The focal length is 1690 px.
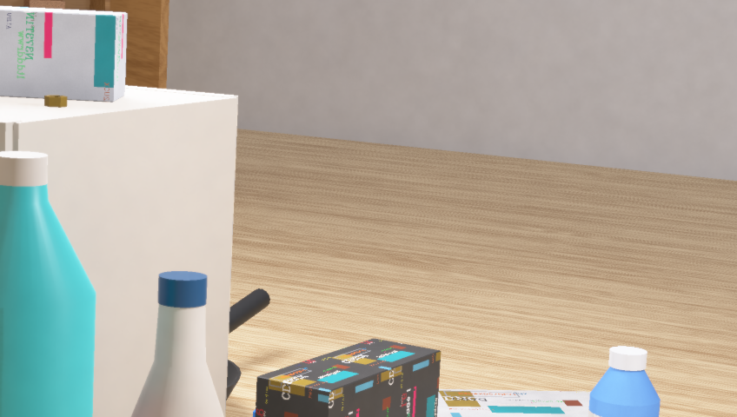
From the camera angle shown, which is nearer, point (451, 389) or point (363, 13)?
point (451, 389)

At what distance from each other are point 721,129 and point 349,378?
2393 mm

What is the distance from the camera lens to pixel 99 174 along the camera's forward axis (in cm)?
107.9

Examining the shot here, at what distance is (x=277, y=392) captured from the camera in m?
1.312

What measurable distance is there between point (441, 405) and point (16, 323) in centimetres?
79.2

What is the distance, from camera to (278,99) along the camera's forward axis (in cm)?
404.1

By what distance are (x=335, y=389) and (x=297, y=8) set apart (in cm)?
276.8

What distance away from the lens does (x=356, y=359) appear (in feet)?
4.570

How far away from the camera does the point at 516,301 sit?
85.94 inches

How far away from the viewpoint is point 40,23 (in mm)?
1142

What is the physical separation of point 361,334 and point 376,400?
58.9cm

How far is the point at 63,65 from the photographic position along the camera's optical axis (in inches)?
45.11

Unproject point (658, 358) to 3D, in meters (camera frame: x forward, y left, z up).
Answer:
(1.901, -0.326, -0.169)

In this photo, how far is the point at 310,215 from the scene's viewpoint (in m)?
2.800

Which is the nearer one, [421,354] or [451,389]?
[421,354]

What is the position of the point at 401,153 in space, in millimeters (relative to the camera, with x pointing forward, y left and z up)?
(3761, -74, 123)

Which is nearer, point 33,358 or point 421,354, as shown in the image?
point 33,358

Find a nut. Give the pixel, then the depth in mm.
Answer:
[56, 101], 1095 mm
